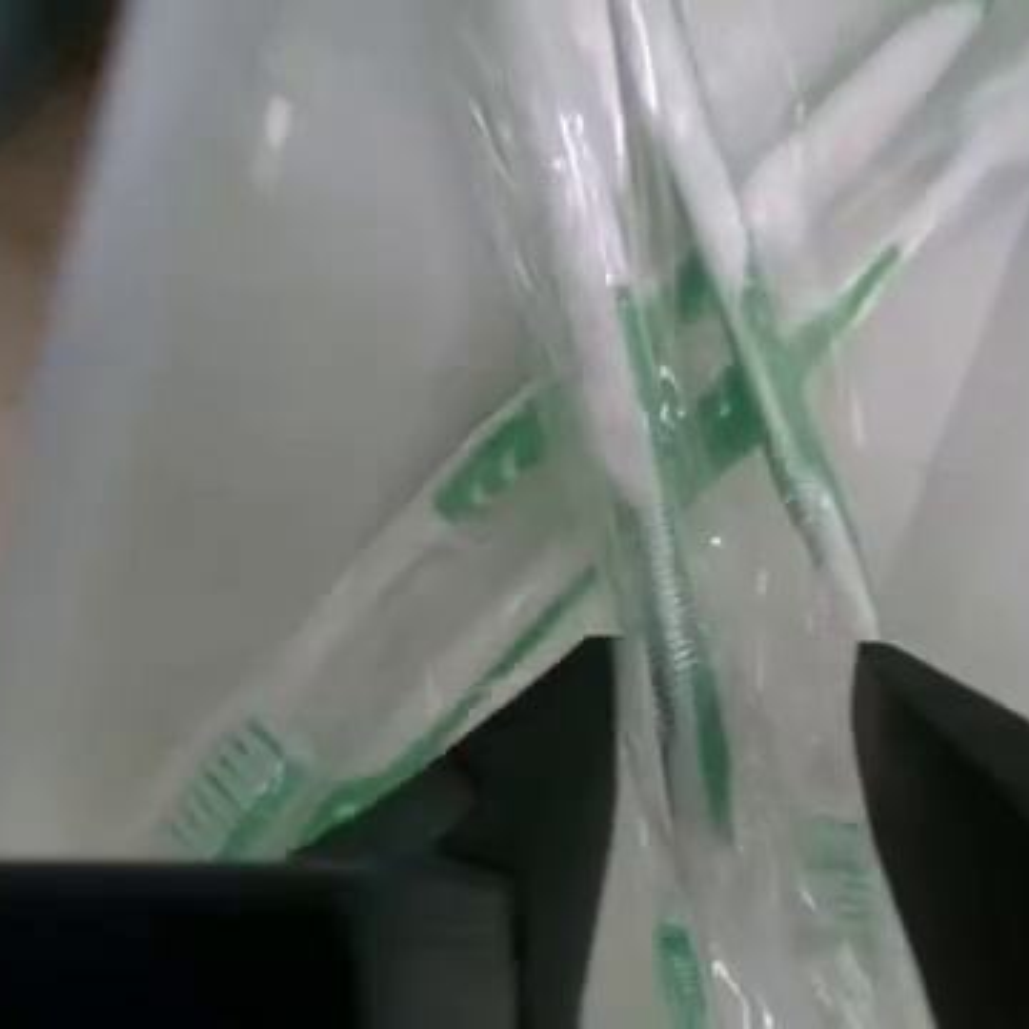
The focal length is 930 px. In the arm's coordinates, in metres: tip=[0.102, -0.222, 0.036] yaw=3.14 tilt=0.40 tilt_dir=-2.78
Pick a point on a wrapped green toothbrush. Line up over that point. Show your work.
Wrapped green toothbrush: at (667, 573)
Spot straight below the gripper: (657, 609)
Gap right in the image: about 0.001 m
Gap up in the image: about 0.005 m
Image right, in the arm's axes = (cos(yaw), sin(yaw)) = (cos(3.14), sin(3.14)) = (-1.000, 0.002)
Image up, in the arm's axes = (-sin(yaw), cos(yaw)) = (-0.002, -1.000)
Move = gap right * image right + gap up * image up = 0.001 * (-1.000, 0.002) + 0.005 * (-0.002, -1.000) = (-0.001, -0.005) m
Target = tip + move = (0.102, -0.222) + (-0.001, -0.005) = (0.101, -0.227) m
Distance to move = sqrt((-0.001)^2 + (-0.005)^2) = 0.005 m
Lined up before moving (within 0.02 m)? 0.005 < 0.02, so yes
